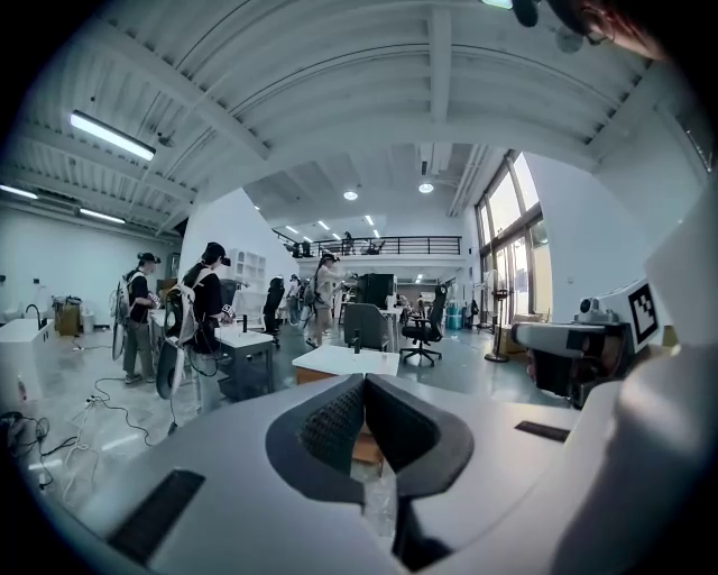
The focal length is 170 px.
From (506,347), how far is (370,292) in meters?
2.46

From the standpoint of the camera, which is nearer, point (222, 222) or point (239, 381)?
point (239, 381)

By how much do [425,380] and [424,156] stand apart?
5.64 meters

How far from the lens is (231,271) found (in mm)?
3292

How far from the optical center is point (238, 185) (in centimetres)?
184.1

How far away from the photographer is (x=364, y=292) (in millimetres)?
2309

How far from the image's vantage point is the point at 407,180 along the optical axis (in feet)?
19.11

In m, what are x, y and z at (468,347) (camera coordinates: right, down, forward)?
(2.100, 1.117, 2.919)

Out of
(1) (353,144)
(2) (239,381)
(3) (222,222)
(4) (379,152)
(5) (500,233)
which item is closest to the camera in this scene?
(2) (239,381)

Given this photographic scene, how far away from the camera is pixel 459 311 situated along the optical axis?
5.08m

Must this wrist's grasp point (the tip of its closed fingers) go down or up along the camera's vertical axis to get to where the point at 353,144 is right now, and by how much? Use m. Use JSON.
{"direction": "up", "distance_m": 1.498}

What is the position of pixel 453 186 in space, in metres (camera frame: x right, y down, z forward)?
(3.725, -4.175, 5.720)

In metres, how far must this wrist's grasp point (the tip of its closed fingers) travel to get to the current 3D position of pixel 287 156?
2.25

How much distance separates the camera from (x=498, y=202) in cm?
364.0

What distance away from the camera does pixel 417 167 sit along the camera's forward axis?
4932 millimetres

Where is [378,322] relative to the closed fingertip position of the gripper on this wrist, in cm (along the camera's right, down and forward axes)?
(15.0, 23.9, 140.4)

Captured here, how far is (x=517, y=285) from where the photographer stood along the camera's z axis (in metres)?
3.05

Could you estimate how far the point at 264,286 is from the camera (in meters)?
4.29

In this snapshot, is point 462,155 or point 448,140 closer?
point 448,140

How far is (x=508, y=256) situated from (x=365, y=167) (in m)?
5.57

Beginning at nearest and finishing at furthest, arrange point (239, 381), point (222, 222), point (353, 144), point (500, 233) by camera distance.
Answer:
point (239, 381) < point (353, 144) < point (222, 222) < point (500, 233)

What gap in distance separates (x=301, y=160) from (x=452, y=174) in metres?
5.66

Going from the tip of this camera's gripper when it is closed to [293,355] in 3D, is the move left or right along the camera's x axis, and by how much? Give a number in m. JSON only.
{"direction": "left", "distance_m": 1.027}

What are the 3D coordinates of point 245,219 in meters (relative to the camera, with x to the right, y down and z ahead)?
(-2.900, -1.781, 3.589)

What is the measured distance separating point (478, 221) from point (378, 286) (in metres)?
5.40

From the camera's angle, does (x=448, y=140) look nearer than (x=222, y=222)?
Yes

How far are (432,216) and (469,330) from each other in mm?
4751
